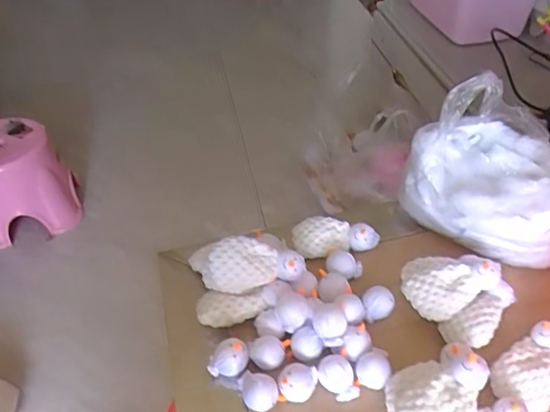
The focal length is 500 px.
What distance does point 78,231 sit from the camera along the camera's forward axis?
4.739ft

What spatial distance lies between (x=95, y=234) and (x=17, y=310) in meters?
0.291

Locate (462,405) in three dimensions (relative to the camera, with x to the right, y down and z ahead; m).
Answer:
(0.122, 0.130, 0.318)

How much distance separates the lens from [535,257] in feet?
1.377

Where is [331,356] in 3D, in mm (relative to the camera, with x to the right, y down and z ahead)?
(42, 112, 368)

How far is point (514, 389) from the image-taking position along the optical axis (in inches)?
13.64

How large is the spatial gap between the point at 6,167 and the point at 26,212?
0.454 feet

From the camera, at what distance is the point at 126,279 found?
1380 millimetres

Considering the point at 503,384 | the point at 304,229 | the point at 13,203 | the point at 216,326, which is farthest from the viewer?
the point at 13,203

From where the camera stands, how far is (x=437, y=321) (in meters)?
0.383

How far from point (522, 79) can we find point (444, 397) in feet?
3.753

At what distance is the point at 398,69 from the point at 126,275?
1060 mm

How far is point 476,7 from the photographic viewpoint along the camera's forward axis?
3.979 ft

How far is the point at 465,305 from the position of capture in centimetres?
38.5

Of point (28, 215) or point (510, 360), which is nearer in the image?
point (510, 360)

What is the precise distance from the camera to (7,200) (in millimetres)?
1376

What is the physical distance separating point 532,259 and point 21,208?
4.414ft

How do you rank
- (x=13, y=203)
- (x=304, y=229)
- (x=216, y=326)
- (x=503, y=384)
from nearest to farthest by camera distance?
(x=503, y=384)
(x=216, y=326)
(x=304, y=229)
(x=13, y=203)

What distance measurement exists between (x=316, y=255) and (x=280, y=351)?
0.350 ft

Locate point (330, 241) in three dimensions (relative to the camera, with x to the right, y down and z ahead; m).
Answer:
(0.051, 0.032, 0.453)

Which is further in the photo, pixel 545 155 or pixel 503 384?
pixel 545 155

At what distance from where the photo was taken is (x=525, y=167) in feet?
1.404

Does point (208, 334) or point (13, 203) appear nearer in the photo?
point (208, 334)
